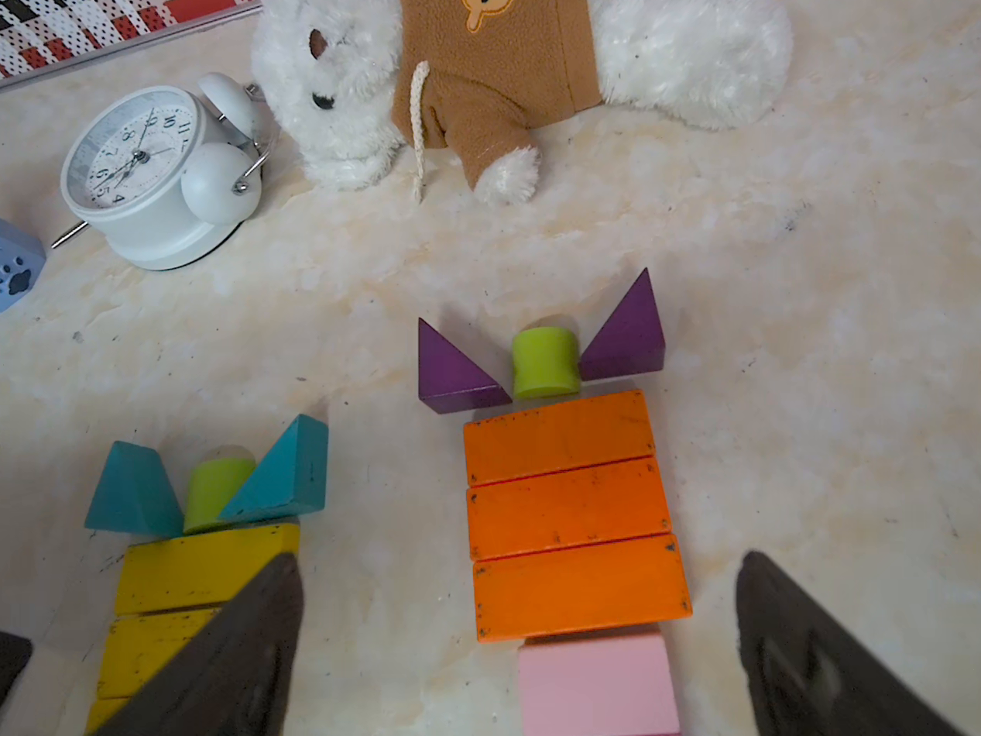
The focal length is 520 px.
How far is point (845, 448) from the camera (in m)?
0.234
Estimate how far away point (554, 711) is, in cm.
20.4
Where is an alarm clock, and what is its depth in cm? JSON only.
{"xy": [162, 185], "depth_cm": 32.0}
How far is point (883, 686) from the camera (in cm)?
6.8
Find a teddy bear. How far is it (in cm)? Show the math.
Location: (456, 42)
Opposite edges: (257, 19), (789, 19)
Size in pixels = 789 − 257 = 532 px
Real size ≈ 29.8 cm
Depth = focal length × real size ÷ size in pixels = 520 × 29.8 ÷ 532 = 29.1 cm
